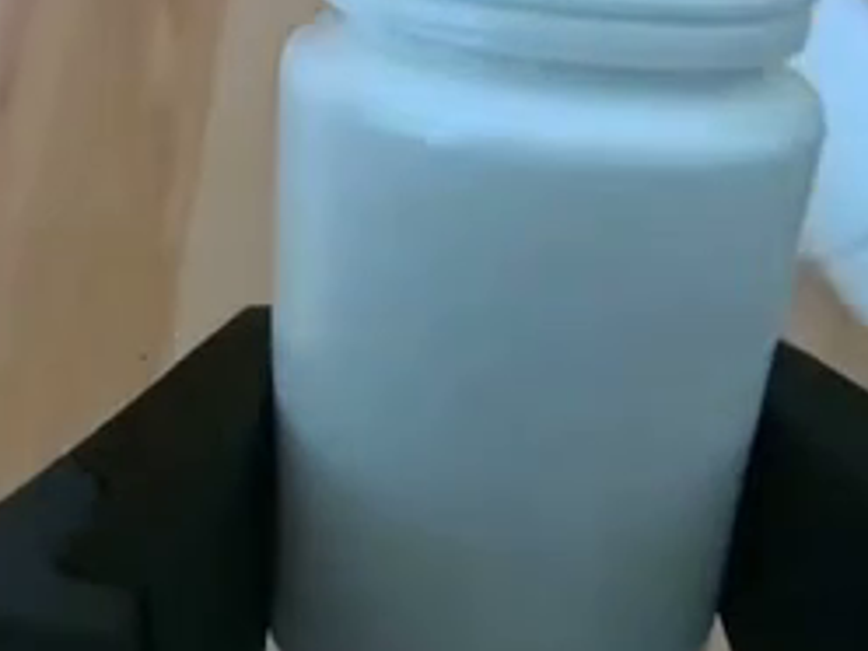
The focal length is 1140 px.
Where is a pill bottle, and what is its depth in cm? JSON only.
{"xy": [544, 236], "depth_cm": 7.0}
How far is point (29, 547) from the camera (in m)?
0.06
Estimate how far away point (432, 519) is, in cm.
7.8
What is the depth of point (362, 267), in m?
0.07
